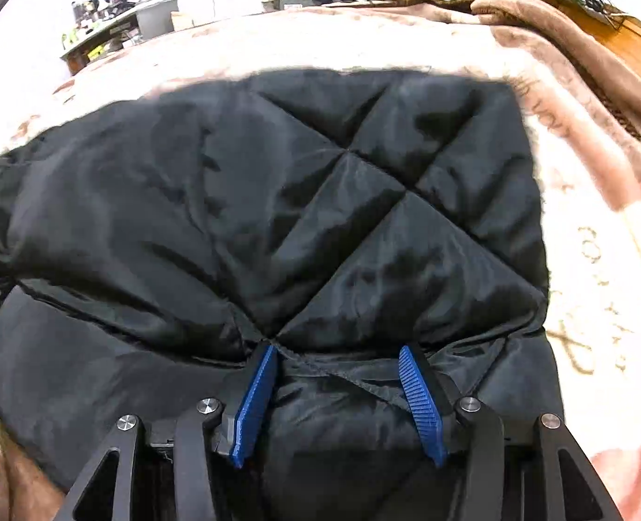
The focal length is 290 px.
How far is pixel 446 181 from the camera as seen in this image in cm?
10.7

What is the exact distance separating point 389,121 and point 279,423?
0.411ft

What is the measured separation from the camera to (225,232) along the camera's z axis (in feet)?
0.39

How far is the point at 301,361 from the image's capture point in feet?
0.38

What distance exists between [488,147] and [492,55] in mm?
496

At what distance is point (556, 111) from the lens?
24.2 centimetres

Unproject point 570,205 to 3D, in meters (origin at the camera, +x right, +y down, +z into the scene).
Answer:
(0.229, -0.056, 0.186)

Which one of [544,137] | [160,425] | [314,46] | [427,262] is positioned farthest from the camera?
[314,46]

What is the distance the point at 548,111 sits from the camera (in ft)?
0.83

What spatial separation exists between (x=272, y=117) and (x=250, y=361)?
100mm

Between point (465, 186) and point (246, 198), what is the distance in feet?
0.30

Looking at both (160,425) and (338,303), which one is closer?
(160,425)

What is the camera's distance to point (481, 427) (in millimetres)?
57

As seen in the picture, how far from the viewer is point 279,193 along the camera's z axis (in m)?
0.11

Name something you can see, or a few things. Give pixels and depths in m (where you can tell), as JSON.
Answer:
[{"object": "jacket", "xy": [291, 207], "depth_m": 0.113}, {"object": "blanket", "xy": [618, 267]}, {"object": "cluttered shelf", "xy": [114, 21]}]

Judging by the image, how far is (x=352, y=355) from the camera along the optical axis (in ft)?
0.39

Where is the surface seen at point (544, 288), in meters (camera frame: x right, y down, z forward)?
(0.113, 0.012, 0.112)

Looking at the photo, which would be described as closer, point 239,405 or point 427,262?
point 239,405
